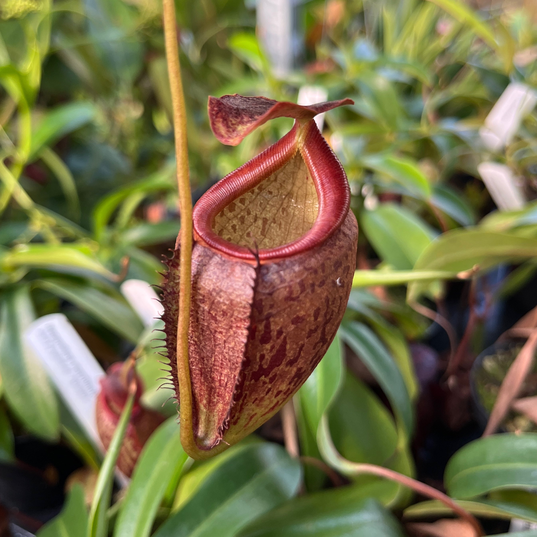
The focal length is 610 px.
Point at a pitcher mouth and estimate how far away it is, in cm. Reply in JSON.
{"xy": [260, 172], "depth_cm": 16.4}
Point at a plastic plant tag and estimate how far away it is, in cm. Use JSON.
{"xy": [69, 368], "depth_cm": 23.3}
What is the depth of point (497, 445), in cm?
20.9
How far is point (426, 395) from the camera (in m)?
0.281
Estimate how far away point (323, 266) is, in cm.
14.9
